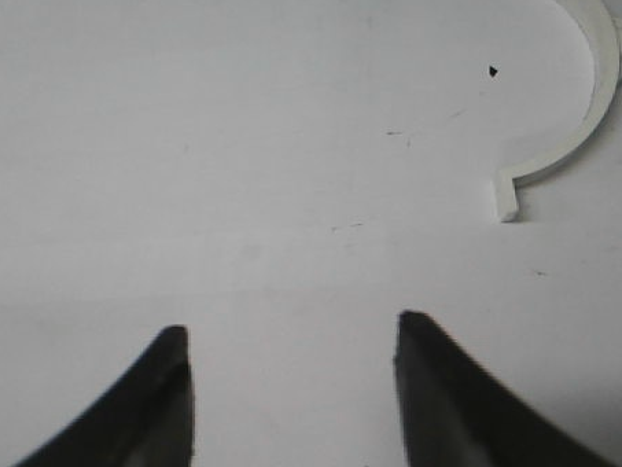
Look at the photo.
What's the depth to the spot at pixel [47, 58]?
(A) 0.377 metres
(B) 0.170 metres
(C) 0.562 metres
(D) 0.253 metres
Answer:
A
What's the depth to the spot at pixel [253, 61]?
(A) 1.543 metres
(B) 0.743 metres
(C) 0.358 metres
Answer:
C
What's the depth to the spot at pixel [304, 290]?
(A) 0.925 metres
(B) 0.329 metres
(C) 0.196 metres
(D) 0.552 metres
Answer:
B
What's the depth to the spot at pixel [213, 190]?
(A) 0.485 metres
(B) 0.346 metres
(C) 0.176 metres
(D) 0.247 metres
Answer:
B
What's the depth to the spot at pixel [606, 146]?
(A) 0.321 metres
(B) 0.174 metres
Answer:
A
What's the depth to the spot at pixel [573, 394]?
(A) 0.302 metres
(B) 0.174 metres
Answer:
A
